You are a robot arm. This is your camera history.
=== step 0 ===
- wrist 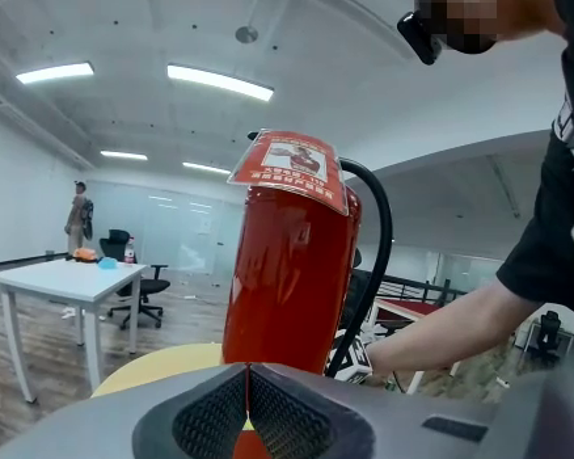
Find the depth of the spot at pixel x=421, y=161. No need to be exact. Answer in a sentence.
The distance between the lens and the spot at pixel x=421, y=161 is 6 ft.

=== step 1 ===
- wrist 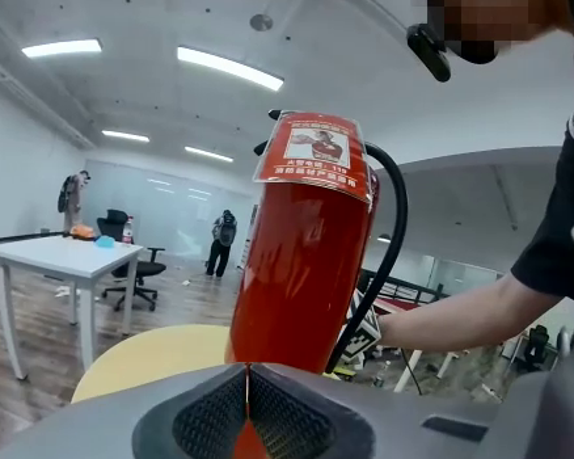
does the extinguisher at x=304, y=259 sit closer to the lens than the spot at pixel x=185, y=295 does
yes

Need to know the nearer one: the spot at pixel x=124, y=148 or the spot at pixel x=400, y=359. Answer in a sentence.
Out of the spot at pixel x=124, y=148 and the spot at pixel x=400, y=359, closest to the camera is the spot at pixel x=400, y=359.

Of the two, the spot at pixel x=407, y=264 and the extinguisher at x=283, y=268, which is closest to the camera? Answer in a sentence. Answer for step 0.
Between the spot at pixel x=407, y=264 and the extinguisher at x=283, y=268, the one closer to the camera is the extinguisher at x=283, y=268.

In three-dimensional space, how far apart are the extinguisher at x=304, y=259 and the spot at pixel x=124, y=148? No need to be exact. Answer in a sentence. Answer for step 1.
Between the extinguisher at x=304, y=259 and the spot at pixel x=124, y=148, the distance is 22 ft.

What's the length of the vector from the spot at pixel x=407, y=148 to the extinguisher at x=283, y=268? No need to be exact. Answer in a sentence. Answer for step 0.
The real-world distance between the spot at pixel x=407, y=148 and the extinguisher at x=283, y=268 is approximately 8 ft.

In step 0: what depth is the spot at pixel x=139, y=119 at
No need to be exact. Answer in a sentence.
The spot at pixel x=139, y=119 sits 12 ft from the camera.

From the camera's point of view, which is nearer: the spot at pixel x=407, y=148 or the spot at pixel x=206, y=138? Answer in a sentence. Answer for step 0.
Of the spot at pixel x=407, y=148 and the spot at pixel x=206, y=138, the camera is closer to the spot at pixel x=407, y=148.

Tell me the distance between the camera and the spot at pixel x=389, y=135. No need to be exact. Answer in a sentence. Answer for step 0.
The spot at pixel x=389, y=135 has a depth from the camera of 7 ft.

